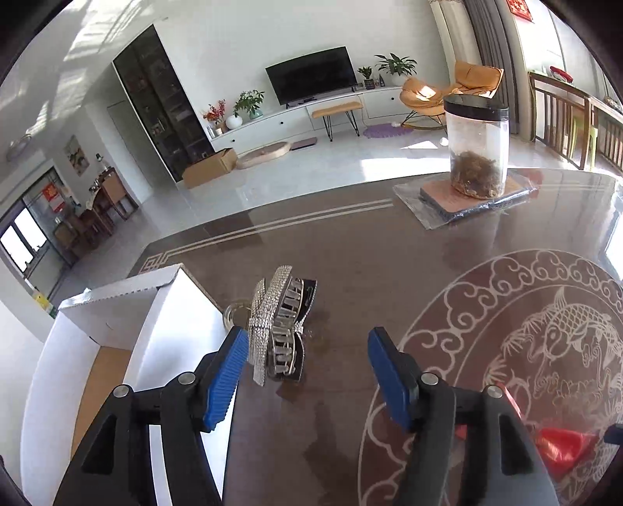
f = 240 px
Point column 210, row 190 nearer to the lens than point column 282, row 357?
Options: No | Yes
No
Roughly how much farther back than point column 291, row 359 is point column 405, row 94?
Options: 1.72 m | 0.82 m | 2.49 m | 1.19 m
1.19 m
I need to know which of point column 327, row 457 and point column 109, row 170 is farther from the camera.
Options: point column 109, row 170 | point column 327, row 457
point column 109, row 170
How far from the camera would you say point column 120, row 216 is?
Options: 3.13 m | 6.05 m
3.13 m
how far away is point column 109, row 170 from point column 327, row 457
Options: 4.43 m | 1.75 m | 2.78 m | 7.03 m
4.43 m
